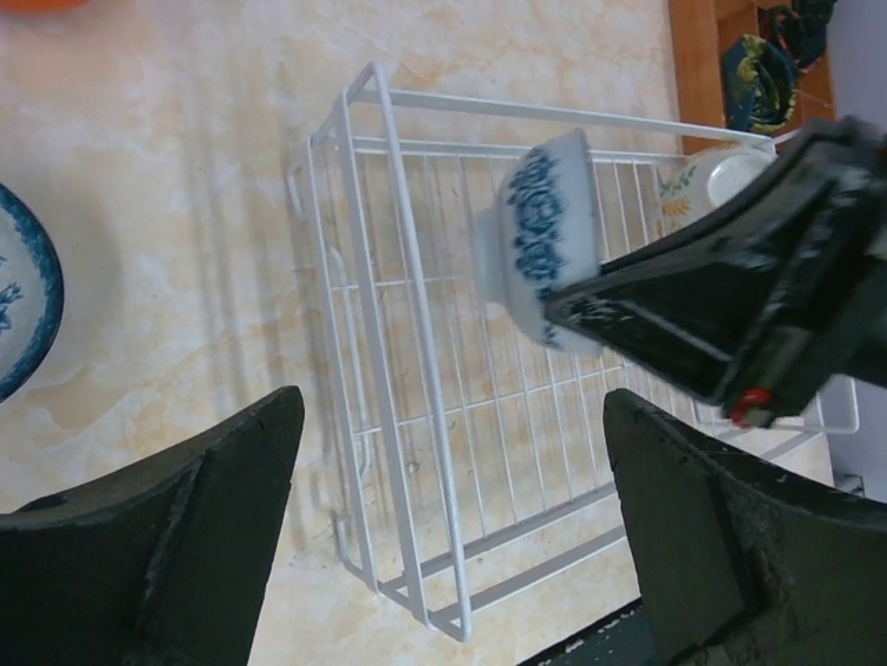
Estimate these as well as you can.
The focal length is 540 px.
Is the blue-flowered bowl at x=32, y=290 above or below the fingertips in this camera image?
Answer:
Above
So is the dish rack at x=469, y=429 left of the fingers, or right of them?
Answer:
Right
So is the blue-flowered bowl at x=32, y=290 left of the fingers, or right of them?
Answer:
Left
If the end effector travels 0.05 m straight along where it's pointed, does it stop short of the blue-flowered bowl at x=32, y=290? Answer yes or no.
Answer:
Yes
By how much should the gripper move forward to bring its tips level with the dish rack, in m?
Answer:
About 0.123 m
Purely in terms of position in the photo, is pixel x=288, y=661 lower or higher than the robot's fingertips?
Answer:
Lower
